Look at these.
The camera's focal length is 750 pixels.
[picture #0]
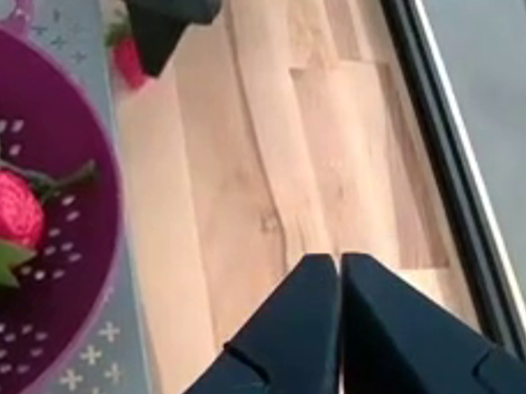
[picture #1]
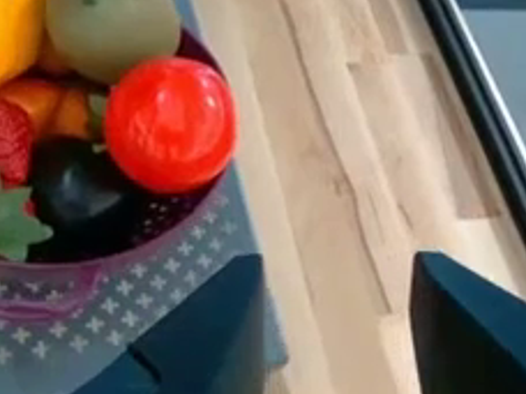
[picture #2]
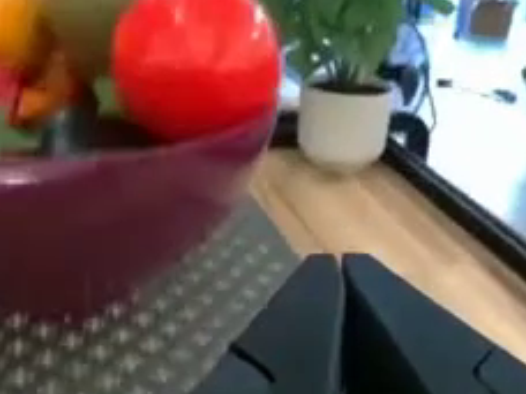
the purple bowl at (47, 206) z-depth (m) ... 0.181
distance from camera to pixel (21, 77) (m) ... 0.243
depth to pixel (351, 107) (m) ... 0.731
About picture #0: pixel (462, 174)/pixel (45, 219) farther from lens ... pixel (462, 174)
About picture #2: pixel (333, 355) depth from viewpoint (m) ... 0.074
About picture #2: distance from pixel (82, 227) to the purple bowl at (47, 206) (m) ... 0.012
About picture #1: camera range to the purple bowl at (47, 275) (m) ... 0.278
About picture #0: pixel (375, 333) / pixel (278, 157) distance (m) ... 0.433
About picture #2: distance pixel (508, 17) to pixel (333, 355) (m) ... 5.059
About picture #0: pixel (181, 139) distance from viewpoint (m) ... 0.496
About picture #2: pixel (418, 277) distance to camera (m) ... 0.576
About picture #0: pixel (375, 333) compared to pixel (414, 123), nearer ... pixel (375, 333)
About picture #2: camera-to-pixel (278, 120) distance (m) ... 0.844
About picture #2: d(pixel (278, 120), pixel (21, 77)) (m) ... 0.610
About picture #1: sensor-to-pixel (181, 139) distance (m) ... 0.287
